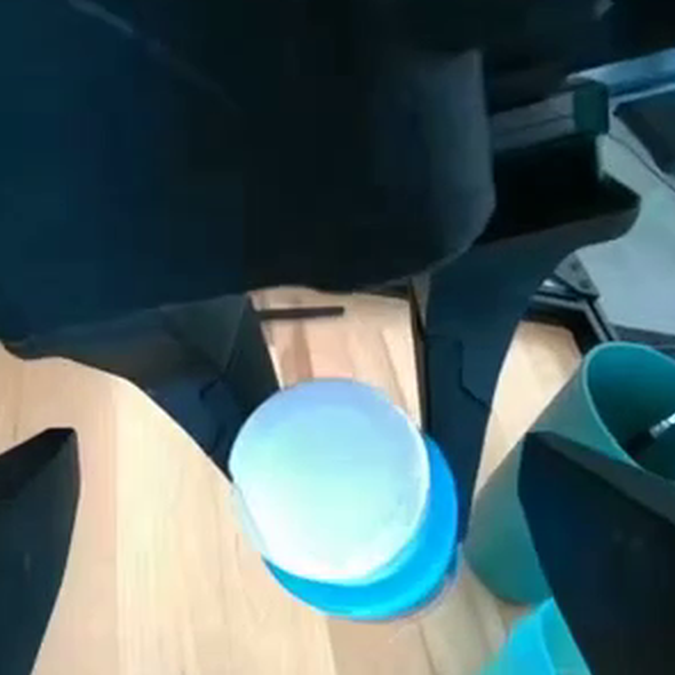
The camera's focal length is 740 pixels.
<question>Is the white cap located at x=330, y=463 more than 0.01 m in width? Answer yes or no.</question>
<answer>yes</answer>
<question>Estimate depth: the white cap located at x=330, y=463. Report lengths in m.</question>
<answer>0.098 m</answer>
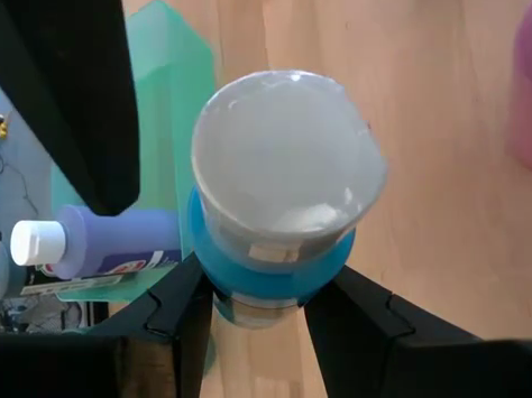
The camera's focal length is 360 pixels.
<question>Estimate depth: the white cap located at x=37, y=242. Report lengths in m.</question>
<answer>0.215 m</answer>
